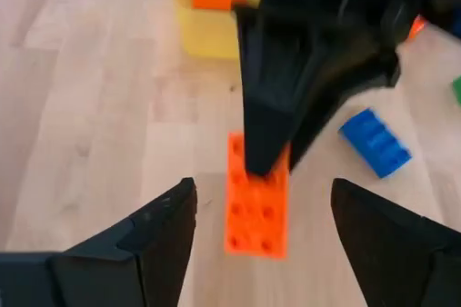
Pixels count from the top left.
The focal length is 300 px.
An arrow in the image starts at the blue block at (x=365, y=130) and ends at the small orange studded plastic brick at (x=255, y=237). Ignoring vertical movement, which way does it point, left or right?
left
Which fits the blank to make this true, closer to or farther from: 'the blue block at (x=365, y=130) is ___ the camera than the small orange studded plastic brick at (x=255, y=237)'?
farther from
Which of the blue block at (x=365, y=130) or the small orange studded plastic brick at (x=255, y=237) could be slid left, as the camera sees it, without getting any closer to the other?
the small orange studded plastic brick
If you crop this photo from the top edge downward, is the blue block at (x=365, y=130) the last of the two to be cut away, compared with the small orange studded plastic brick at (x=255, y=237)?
no
